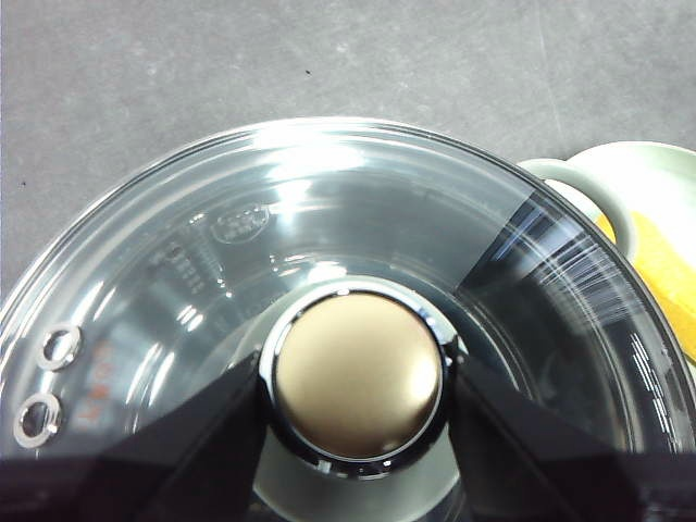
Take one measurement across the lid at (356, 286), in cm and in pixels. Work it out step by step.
Physical size ~ 23.4 cm
Edge pixels: (13, 291), (639, 283)
Size in the image = sqrt((639 - 13)**2 + (291 - 283)**2) = 626 px
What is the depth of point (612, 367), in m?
0.189
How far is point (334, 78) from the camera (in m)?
0.414
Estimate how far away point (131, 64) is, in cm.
40.9
